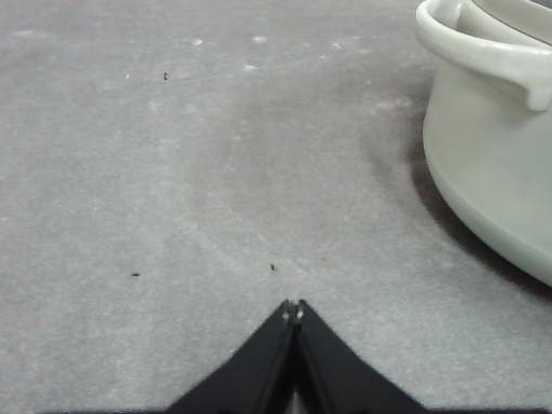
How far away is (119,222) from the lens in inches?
11.67

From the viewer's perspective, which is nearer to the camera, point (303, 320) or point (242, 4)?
point (303, 320)

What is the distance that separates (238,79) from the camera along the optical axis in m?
0.456

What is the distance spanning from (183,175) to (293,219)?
8.7 cm

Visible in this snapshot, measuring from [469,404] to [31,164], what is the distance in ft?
1.013

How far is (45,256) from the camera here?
27.6 centimetres

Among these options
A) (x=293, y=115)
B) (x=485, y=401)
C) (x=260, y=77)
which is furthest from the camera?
(x=260, y=77)

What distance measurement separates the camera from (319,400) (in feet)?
0.282

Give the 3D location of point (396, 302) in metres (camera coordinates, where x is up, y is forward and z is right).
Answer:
(-0.048, 0.245, 0.061)

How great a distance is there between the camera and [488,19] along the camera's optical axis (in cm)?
21.4

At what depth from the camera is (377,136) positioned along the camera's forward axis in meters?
0.373

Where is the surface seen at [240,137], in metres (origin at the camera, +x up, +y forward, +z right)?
(0.053, 0.373, -0.026)

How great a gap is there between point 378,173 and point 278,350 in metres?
0.252

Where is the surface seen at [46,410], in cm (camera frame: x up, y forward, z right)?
(-8.4, 20.4, -9.4)

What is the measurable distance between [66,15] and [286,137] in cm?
38.8

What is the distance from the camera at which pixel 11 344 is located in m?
0.231

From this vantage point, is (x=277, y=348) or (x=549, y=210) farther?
(x=549, y=210)

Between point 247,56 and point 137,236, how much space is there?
275mm

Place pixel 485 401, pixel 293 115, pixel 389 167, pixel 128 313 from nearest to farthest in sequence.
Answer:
pixel 485 401 < pixel 128 313 < pixel 389 167 < pixel 293 115

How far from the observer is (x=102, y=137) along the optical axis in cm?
37.4

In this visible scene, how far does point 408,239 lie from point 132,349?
6.30 inches

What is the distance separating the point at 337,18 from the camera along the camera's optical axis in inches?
22.91

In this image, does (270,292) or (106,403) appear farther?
(270,292)
